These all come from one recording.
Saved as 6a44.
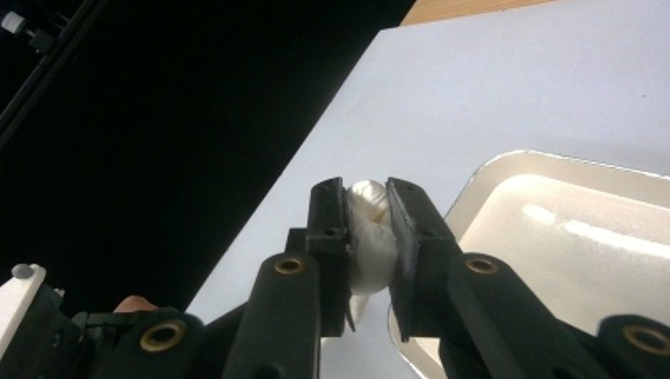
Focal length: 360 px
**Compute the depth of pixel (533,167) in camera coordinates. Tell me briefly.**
Approximately 0.23 metres.

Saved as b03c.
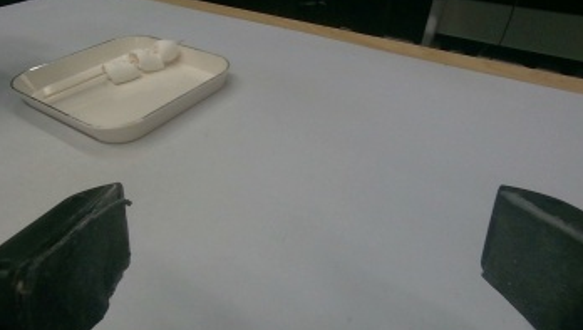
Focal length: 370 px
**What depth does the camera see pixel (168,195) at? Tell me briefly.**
I'd estimate 0.23 metres.

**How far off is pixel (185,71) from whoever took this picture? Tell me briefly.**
Maybe 0.36 metres.

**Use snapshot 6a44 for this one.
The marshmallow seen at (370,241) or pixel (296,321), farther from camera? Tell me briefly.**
The marshmallow seen at (370,241), I'd say.

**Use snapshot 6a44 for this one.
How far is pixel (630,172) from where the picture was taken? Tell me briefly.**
Looks like 0.18 metres.

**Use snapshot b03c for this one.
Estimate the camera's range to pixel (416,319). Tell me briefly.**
Roughly 0.17 metres from the viewpoint.

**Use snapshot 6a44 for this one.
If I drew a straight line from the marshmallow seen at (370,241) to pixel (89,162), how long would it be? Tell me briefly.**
Around 1.03 metres.

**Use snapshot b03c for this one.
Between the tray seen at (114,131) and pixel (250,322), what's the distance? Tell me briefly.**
Best guess: 0.17 metres.

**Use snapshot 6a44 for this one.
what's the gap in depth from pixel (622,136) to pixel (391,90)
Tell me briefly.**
That's about 0.20 metres.

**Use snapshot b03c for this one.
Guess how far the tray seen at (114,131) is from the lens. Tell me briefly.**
It's roughly 0.25 metres from the lens.

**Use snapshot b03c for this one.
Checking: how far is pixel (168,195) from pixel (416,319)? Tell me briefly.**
approx 0.16 metres

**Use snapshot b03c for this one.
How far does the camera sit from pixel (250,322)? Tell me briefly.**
About 0.16 metres from the camera.

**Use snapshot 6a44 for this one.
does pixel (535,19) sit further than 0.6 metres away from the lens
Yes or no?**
No.

